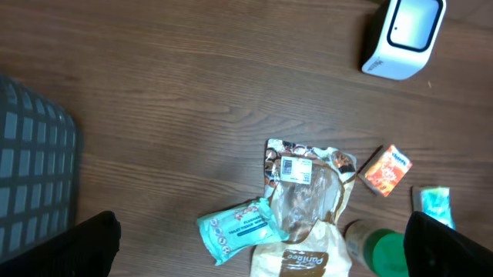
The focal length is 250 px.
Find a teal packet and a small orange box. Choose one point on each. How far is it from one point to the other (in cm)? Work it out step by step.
Teal packet: at (242, 227), depth ≈ 37.3 cm
Small orange box: at (386, 169), depth ≈ 40.7 cm
Offset in the image plane ≈ 24.9 cm
Depth offset = 40.7 − 37.3 = 3.4 cm
Straight-line distance = √(offset in the image plane² + depth offset²) = √(24.9² + 3.4²) = 25.1 cm
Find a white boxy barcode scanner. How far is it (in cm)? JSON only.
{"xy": [406, 22], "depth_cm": 38.7}
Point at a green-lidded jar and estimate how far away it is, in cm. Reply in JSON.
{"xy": [373, 241], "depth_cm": 34.2}
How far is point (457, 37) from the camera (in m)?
0.480
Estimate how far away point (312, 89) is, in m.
0.442
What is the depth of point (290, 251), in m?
0.379
